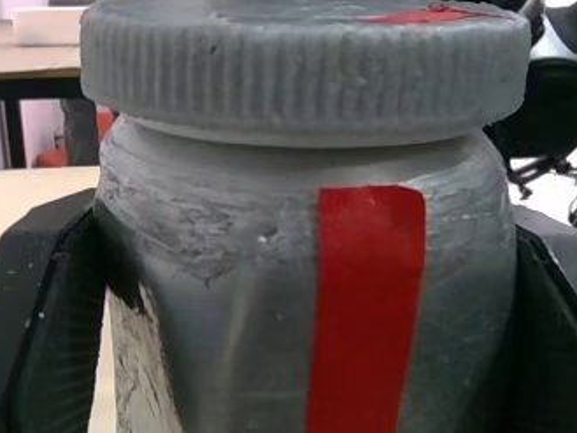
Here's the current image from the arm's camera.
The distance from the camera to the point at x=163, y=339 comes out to 0.077 m.
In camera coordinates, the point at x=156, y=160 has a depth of 0.074 m.
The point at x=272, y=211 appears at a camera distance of 0.068 m.
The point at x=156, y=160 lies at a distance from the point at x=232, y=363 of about 0.023 m.
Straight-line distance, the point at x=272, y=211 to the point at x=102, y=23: 0.028 m.
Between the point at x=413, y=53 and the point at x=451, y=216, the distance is 0.017 m.
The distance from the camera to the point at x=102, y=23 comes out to 0.072 m.
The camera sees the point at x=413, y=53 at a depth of 0.064 m.
